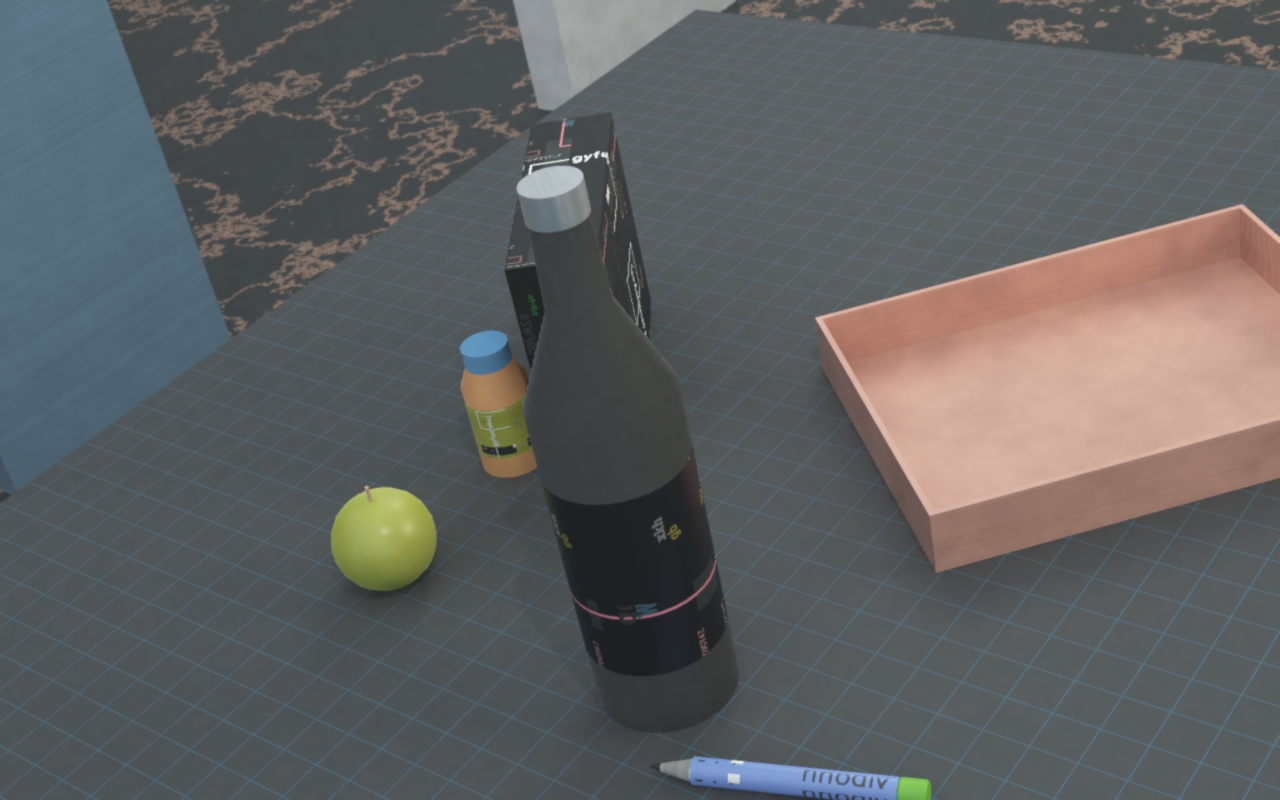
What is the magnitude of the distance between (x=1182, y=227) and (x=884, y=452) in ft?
0.932

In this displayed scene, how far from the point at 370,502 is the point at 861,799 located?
349mm

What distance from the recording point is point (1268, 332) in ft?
3.624

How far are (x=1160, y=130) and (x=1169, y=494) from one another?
0.461 meters

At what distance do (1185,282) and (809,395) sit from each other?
26.1 centimetres

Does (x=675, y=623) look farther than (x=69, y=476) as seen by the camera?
No

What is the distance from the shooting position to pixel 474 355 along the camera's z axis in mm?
1091

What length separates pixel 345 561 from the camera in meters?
1.031

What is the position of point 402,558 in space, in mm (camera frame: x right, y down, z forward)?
(-137, 92, 1027)

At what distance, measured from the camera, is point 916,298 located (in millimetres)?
1149

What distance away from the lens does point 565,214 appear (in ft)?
2.548

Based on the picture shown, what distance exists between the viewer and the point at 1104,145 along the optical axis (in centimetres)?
134.9

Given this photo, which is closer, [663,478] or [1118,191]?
[663,478]

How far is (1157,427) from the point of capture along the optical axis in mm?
1046

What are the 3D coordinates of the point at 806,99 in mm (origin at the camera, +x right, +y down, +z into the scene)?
(142, -256, 1513)

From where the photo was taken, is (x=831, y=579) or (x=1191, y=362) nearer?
(x=831, y=579)

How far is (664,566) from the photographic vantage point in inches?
33.85
